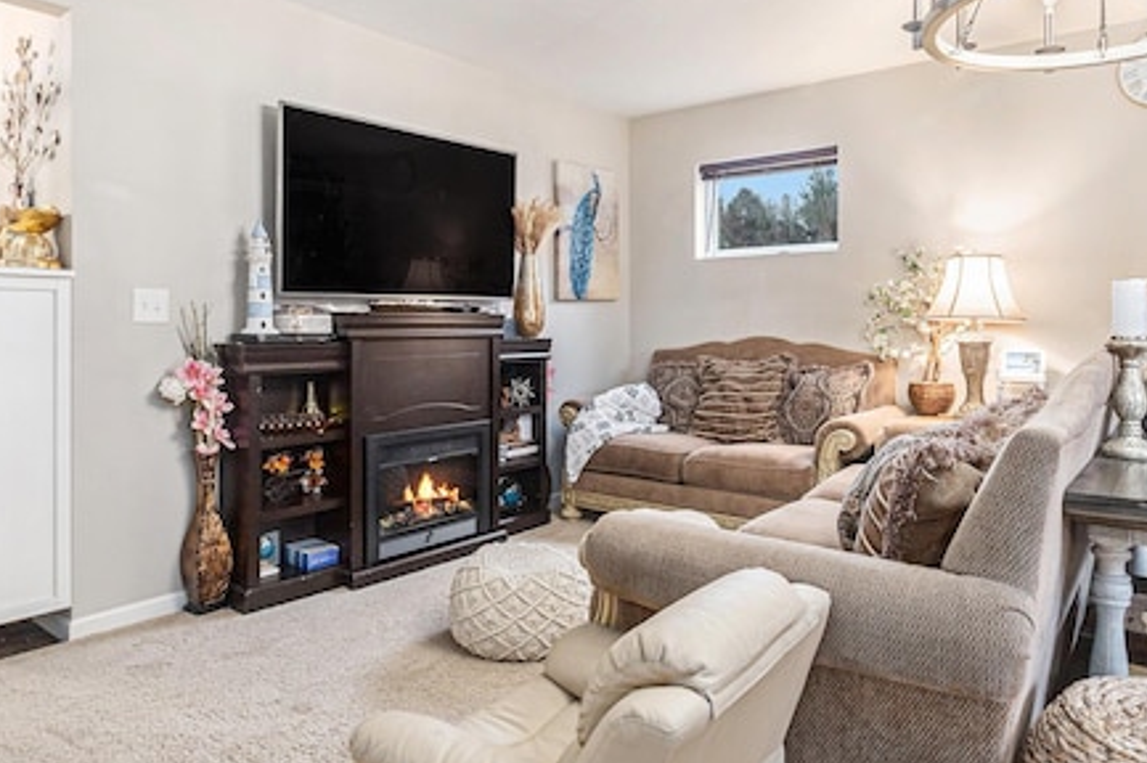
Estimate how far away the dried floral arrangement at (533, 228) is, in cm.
438.7
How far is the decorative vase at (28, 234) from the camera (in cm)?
282.6
